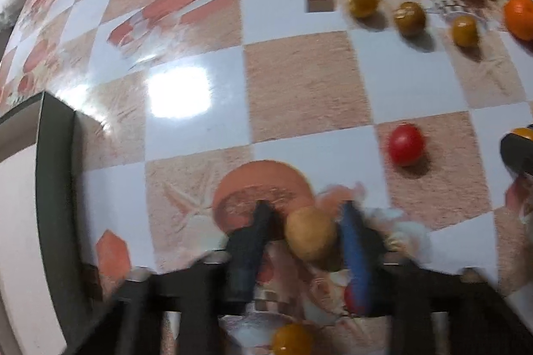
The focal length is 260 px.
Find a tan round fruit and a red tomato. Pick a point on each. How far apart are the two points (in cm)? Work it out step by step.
Tan round fruit: pixel (308, 229), depth ≈ 10.7 cm
Red tomato: pixel (406, 140), depth ≈ 12.1 cm
Gap across the image ≈ 6.0 cm
Depth gap = 12.1 - 10.7 = 1.4 cm
Straight-line distance = √(gap across the image² + depth gap²) = √(6.0² + 1.4²) = 6.2 cm
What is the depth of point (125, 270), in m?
0.116
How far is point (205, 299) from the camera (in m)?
0.058
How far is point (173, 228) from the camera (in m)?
0.124
